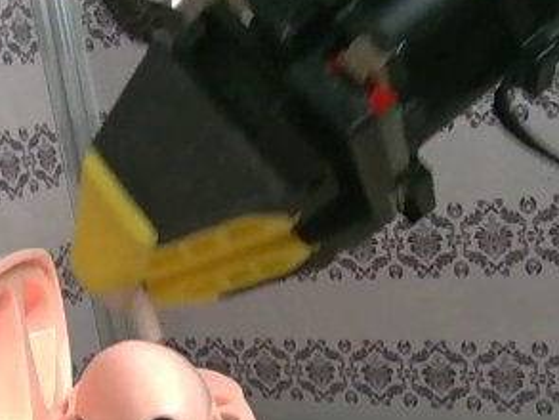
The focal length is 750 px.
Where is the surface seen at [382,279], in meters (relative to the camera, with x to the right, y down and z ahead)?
(0.097, 0.068, 0.745)

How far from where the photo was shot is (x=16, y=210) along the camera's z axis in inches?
29.29

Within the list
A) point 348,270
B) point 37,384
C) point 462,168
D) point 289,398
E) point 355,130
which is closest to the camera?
point 37,384

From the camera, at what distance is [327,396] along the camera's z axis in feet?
2.604

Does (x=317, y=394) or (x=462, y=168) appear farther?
(x=317, y=394)

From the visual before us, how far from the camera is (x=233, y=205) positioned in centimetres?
18.3

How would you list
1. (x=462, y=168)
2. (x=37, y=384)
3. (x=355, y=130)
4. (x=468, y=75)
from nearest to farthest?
(x=37, y=384) → (x=355, y=130) → (x=468, y=75) → (x=462, y=168)

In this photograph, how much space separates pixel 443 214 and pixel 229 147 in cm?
54.7

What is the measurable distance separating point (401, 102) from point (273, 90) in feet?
0.104

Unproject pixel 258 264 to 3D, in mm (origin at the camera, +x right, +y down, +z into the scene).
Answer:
(-7, 16, 225)

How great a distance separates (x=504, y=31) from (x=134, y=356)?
0.548ft

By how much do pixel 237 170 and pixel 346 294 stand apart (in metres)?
0.589

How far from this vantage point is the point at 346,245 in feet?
0.752

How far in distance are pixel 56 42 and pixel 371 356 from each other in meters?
0.464

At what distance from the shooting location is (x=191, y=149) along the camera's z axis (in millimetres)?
190

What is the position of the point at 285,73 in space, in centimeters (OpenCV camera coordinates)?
(0.1, -3.4, 19.1)

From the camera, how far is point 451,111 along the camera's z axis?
21.2 cm

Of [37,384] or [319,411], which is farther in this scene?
[319,411]

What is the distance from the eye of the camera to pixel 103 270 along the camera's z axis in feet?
0.664

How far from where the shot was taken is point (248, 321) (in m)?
0.810

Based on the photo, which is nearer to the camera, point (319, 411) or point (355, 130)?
point (355, 130)

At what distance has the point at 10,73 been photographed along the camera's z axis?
0.752 m

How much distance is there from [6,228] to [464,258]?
0.439m
